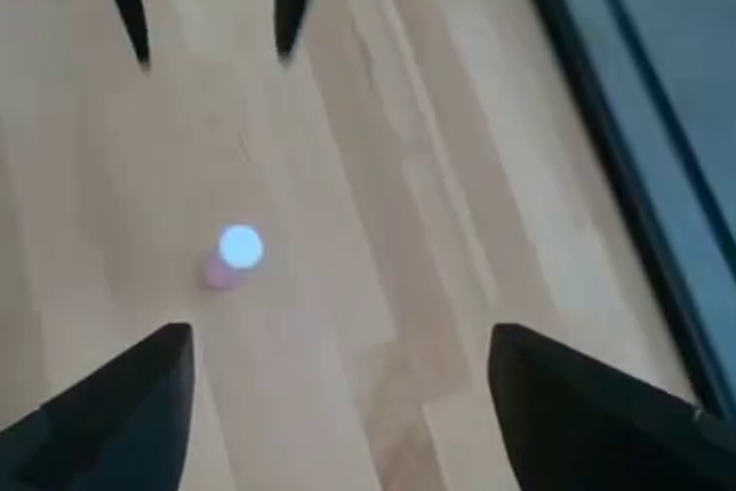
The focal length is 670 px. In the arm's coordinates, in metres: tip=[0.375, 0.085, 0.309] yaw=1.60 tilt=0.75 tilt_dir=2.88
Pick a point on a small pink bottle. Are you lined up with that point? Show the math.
Small pink bottle: pixel (235, 260)
Spot straight below the gripper: (149, 458)
Offset right in the image ~ 0.037 m
Offset up in the image ~ 0.110 m
Image right, in the arm's axes = (cos(yaw), sin(yaw)) = (cos(1.60), sin(1.60)) = (-0.029, 1.000)
Image up, in the arm's axes = (-sin(yaw), cos(yaw)) = (-1.000, -0.029)
Move = offset right * image right + offset up * image up = 0.037 * (-0.029, 1.000) + 0.110 * (-1.000, -0.029) = (-0.111, 0.034) m
Goal = tip + move = (0.375, 0.085) + (-0.111, 0.034) = (0.264, 0.119) m
Length of the move = sqrt((-0.111)**2 + 0.034**2) = 0.116 m
Lined up (within 0.02 m)? 0.116 >= 0.02, so no
